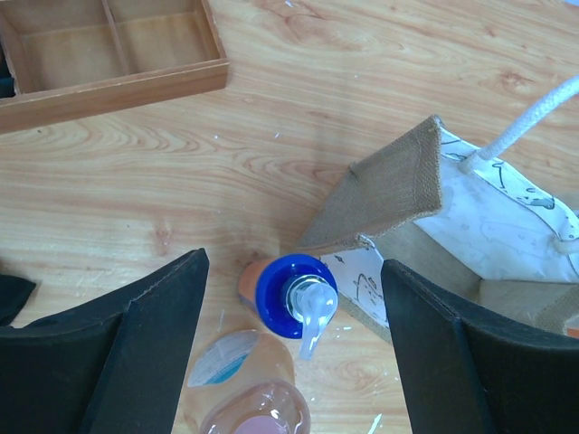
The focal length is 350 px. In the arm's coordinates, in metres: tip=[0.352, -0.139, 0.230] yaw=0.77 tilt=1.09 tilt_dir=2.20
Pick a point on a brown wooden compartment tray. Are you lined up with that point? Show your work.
Brown wooden compartment tray: at (85, 58)
Going straight down, the gripper lands at: (245, 277)
Gap right in the picture ≈ -0.162 m
Gap up in the picture ≈ 0.205 m
Picture right, in the arm's axes = (cos(yaw), sin(yaw)) = (cos(0.77), sin(0.77)) = (0.718, 0.696)
Picture up, in the arm's axes = (-sin(yaw), cos(yaw)) = (-0.696, 0.718)
Move = gap right × picture right + gap up × picture up = -0.162 × (0.718, 0.696) + 0.205 × (-0.696, 0.718) = (-0.259, 0.034) m
Target = tip + move = (0.352, -0.139) + (-0.259, 0.034) = (0.093, -0.105) m
Length of the move = √((-0.259)² + 0.034²) = 0.261 m
Lined up (within 0.02 m)? 0.261 ≥ 0.02, so no
